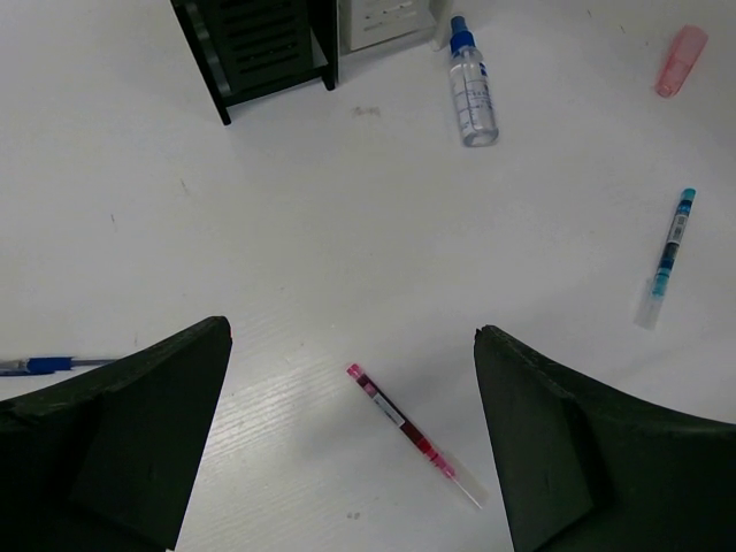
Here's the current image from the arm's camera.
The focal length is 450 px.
Q: Hey, how wide's the pink marker?
A: 2.7 centimeters
Q: Which one is closer up, the pink marker or the blue pen at (46,366)?
A: the blue pen
Q: What depth does the camera see the red pen at (414,435) at?
A: 34.1 centimeters
